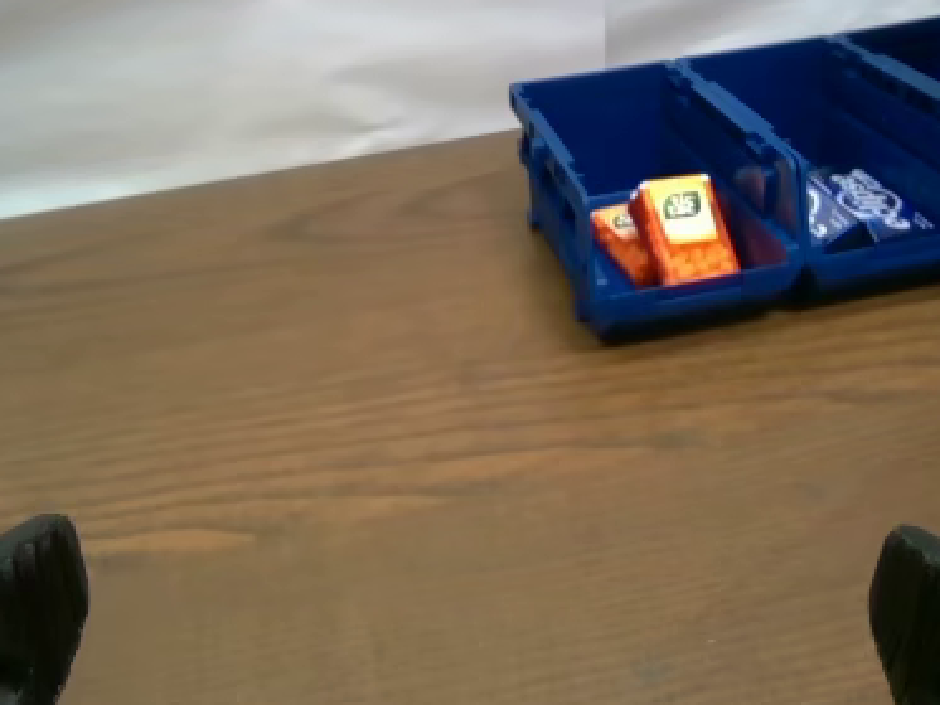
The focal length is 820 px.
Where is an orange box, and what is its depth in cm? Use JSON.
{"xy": [676, 215], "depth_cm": 39.5}
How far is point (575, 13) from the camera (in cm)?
59.1
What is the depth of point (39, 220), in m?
0.591
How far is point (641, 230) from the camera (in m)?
0.404
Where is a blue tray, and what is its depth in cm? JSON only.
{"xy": [873, 91], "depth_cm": 44.6}
